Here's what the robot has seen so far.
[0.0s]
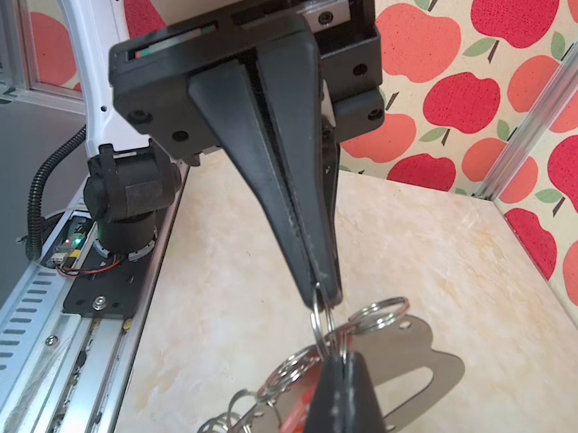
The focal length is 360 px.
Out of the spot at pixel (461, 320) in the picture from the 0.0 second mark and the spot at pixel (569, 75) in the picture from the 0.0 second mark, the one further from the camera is the spot at pixel (569, 75) in the picture from the 0.0 second mark.
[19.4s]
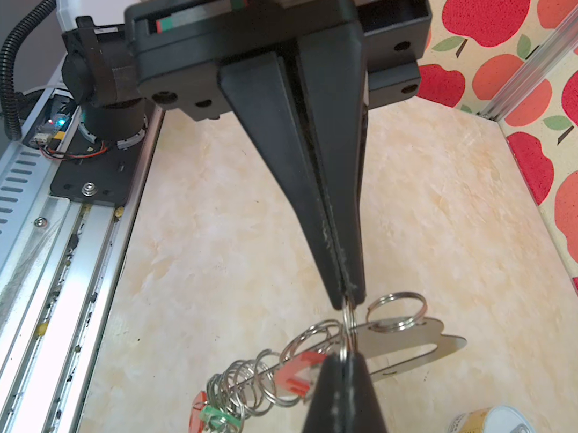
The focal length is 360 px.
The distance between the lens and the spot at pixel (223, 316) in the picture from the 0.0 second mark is 479mm.
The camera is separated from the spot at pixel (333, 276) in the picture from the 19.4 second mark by 114mm.
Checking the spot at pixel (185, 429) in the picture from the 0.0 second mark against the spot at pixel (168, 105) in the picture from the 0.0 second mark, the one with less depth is the spot at pixel (168, 105) in the picture from the 0.0 second mark.
